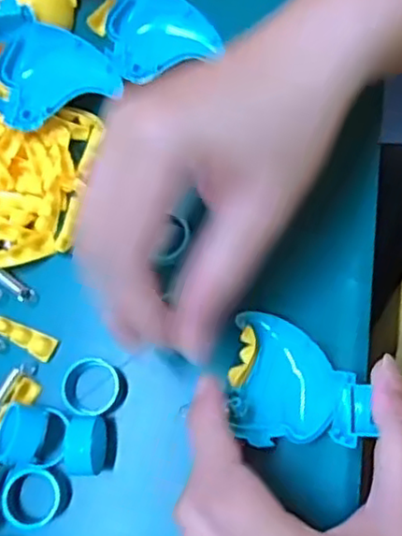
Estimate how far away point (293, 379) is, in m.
0.269
